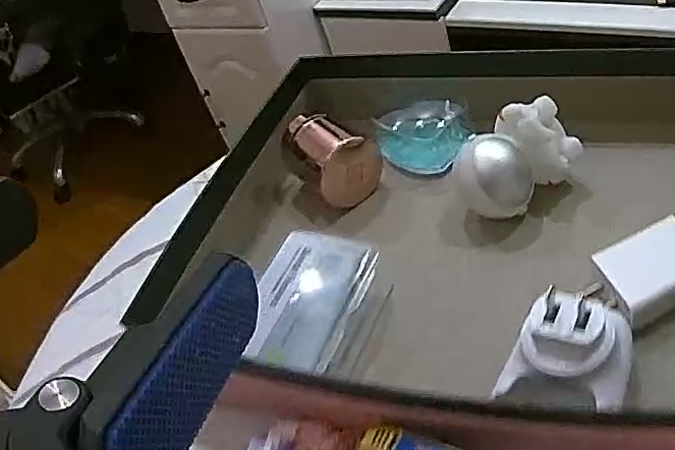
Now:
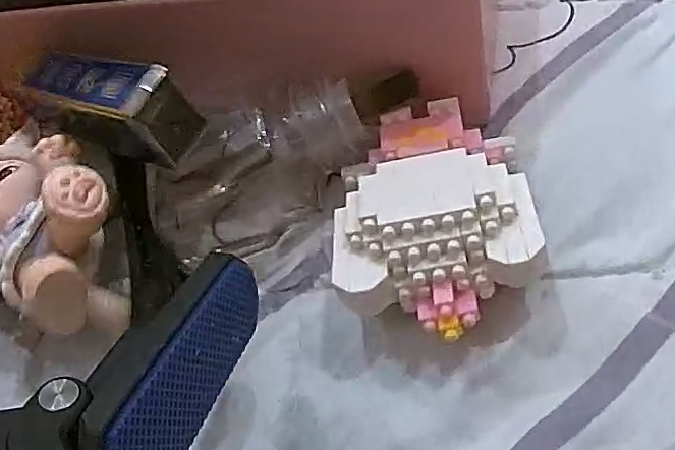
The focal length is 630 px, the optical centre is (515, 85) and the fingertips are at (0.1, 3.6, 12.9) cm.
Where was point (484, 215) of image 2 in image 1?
out of view
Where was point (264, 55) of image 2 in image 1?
[588, 449]
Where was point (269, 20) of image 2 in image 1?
[591, 434]
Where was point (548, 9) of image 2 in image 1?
out of view
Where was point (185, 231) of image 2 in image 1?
out of view
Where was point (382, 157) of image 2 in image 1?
out of view
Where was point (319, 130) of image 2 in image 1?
out of view
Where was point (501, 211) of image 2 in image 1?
out of view
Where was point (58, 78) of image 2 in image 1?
out of view
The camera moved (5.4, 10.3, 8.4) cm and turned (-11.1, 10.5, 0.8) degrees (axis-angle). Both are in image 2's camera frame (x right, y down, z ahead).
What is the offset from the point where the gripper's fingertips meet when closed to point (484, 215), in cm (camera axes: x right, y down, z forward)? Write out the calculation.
Match in image 1: out of view, so can't triangulate
Depth by eye ≈ 12.1 cm
Right of the camera = (x − centre x) × depth / focal length = (484 − 515) × 12.1 / 630 = -0.6 cm
Down from the camera = (y − centre y) × depth / focal length = (215 − 85) × 12.1 / 630 = 2.5 cm
Offset = (right, down, depth) − fingertips = (-0.6, 2.5, 12.1) − (0.1, 3.6, 12.9) = (-0.7, -1.1, -0.8) cm
Is that point where the fingertips would close? maybe
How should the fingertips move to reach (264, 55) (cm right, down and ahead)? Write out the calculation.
Match in image 1: (588, 449)
Lens distortion: too large to triangulate
Depth by eye ≈ 15.1 cm
Right of the camera ≈ -6.4 cm
Down from the camera ≈ -0.8 cm
Offset = (right, down, depth) − fingertips = (-6.4, -0.8, 15.1) − (0.1, 3.6, 12.9) = (-6.5, -4.4, 2.2) cm
Is that point where the fingertips would close? no
